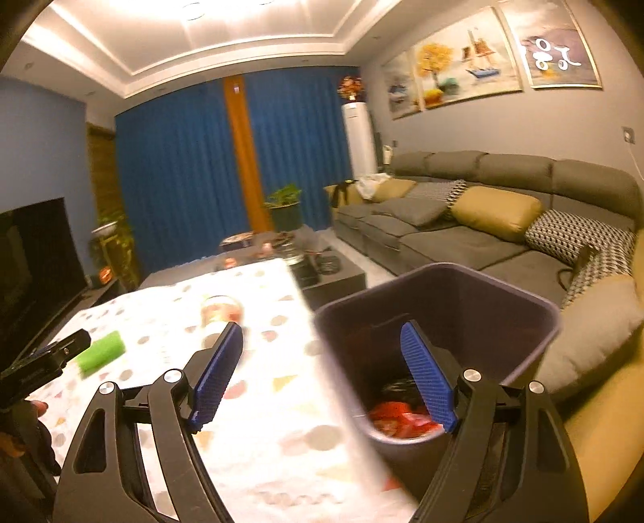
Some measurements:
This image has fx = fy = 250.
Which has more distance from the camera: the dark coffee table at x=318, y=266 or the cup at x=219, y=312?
The dark coffee table
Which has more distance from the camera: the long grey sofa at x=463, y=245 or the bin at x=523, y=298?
The long grey sofa
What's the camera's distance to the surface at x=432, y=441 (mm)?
119 mm
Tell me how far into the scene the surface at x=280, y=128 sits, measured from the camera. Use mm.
2866 mm
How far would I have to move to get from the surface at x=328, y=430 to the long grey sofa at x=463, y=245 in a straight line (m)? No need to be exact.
1.25 m
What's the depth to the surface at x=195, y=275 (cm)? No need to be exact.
255 cm
